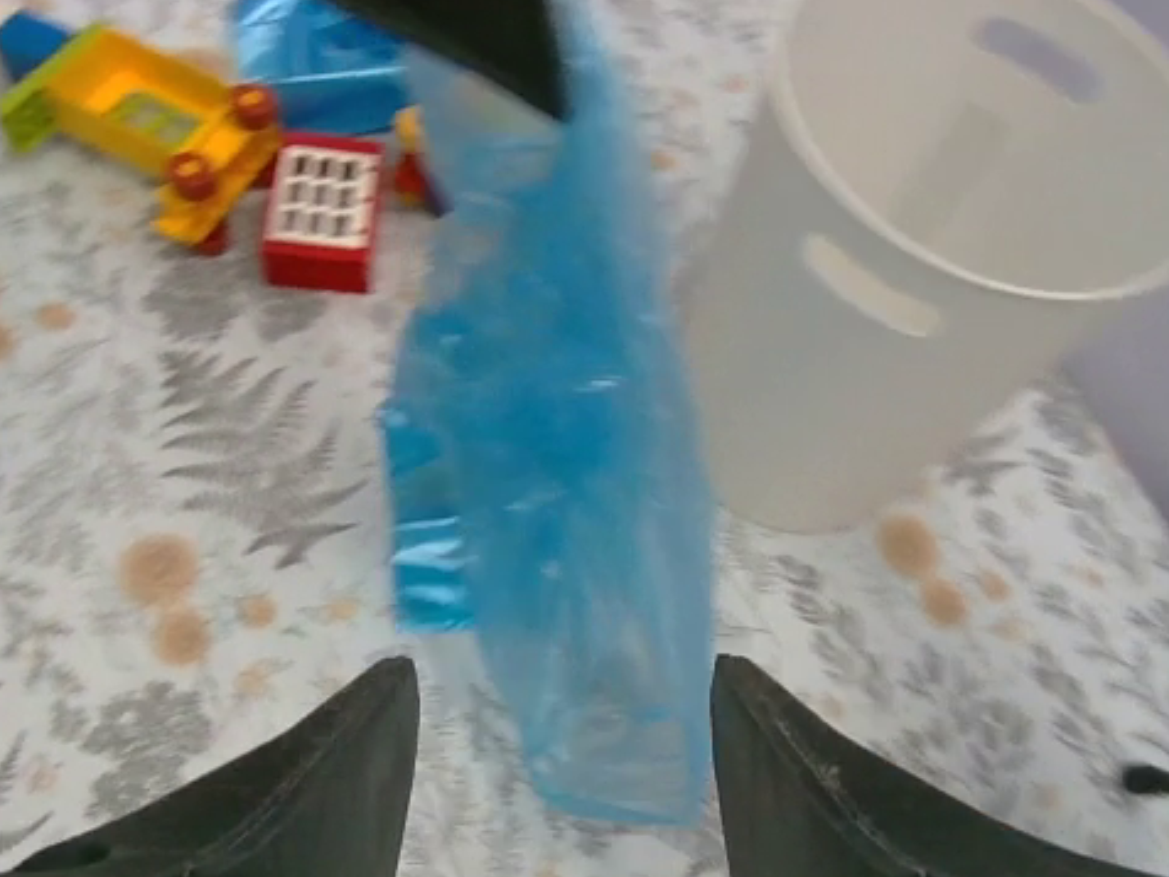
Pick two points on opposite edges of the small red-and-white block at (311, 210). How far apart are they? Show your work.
True size ≈ 6.5 cm
Opposite edges: (267, 206), (377, 218)
Size in the image = √((377 - 267)² + (218 - 206)²) = 111 px
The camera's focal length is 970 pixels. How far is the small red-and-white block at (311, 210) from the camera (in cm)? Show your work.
Depth = focal length × true size / size in the image = 970 × 6.5 / 111 = 56.8 cm
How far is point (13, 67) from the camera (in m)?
0.58
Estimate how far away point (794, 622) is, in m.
0.55
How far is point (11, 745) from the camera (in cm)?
45.9
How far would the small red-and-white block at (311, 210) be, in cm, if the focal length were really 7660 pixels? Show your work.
Depth = focal length × true size / size in the image = 7660 × 6.5 / 111 = 448.6 cm
